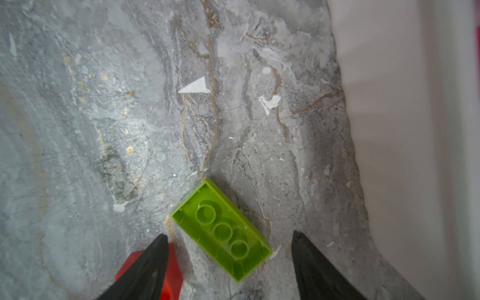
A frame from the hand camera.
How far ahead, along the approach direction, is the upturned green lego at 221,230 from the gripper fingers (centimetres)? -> 1.4 centimeters.
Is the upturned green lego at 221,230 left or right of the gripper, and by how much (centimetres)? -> Left by 0.7 centimeters.
